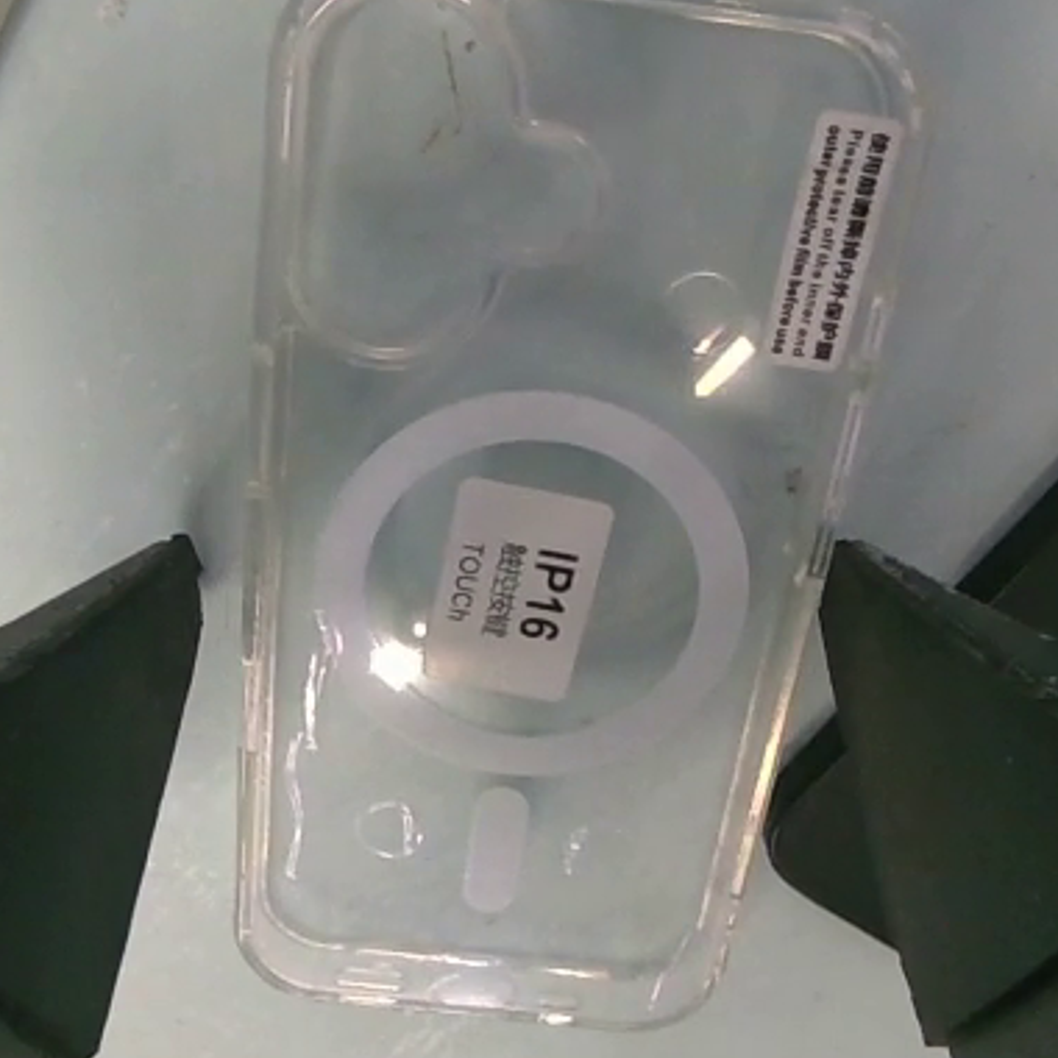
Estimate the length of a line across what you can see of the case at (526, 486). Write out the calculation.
Real size ≈ 7.7 cm
Opposite edges: (256, 457), (829, 519)
Apparent size = √((829 - 256)² + (519 - 457)²) = 576 px
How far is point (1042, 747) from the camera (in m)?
0.086
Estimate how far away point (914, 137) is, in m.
0.131
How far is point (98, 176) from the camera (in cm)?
13.3
